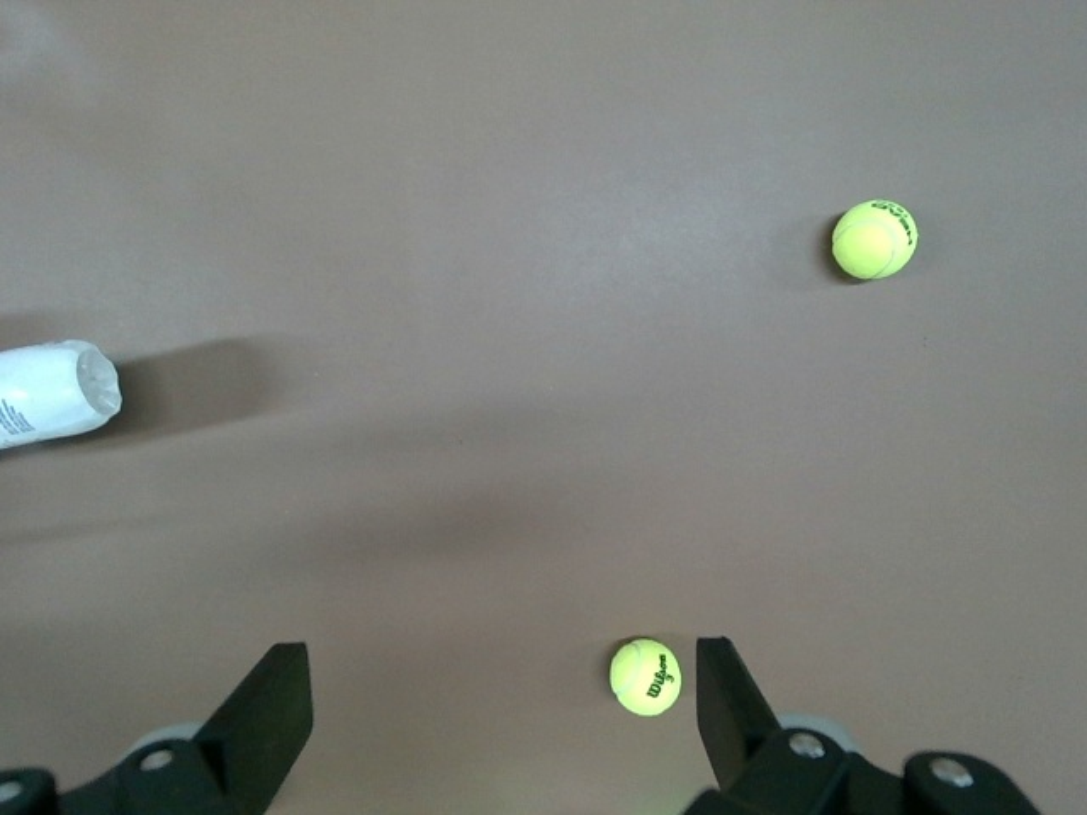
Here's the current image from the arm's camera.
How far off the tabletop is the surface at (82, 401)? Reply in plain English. It's 9.2 cm up.
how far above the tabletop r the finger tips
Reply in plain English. The drop is 47.0 cm.
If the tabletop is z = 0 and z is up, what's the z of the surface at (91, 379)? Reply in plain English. It's 7.7 cm up.
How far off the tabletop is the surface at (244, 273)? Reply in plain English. Its height is 0.0 cm.
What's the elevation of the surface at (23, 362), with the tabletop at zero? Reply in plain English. It's 9.5 cm up.
